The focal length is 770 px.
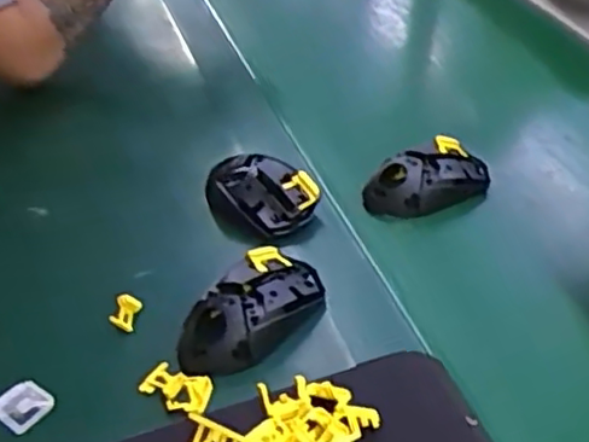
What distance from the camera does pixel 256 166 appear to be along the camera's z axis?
26.49 inches

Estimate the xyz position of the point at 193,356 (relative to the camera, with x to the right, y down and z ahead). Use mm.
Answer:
(-69, 94, 532)

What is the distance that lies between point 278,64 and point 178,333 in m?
1.209

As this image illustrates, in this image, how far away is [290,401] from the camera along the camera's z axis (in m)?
0.492

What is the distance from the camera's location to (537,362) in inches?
29.09

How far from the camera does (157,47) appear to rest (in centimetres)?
93.7

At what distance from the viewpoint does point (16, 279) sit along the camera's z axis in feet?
2.034

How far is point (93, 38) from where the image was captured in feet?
3.146

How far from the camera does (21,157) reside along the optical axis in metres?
0.797

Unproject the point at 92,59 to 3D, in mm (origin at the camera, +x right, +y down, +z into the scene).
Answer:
(-246, -196, 943)

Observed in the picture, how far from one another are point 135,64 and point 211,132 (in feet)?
0.709

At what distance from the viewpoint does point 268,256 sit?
22.95 inches

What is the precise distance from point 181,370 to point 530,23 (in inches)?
34.97

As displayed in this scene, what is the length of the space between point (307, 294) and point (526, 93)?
939 millimetres

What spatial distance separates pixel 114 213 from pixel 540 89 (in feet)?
2.849

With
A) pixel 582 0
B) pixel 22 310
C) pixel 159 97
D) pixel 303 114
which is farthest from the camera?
pixel 303 114

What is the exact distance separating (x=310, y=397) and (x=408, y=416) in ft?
0.207

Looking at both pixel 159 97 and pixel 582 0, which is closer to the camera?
pixel 159 97

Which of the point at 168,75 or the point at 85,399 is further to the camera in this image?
the point at 168,75

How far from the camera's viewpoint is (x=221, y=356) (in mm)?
529

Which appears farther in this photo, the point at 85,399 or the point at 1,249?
the point at 1,249

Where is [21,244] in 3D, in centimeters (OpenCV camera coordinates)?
(-23.3, 2.0, 66.1)

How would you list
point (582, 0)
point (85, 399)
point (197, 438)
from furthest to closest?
point (582, 0), point (85, 399), point (197, 438)
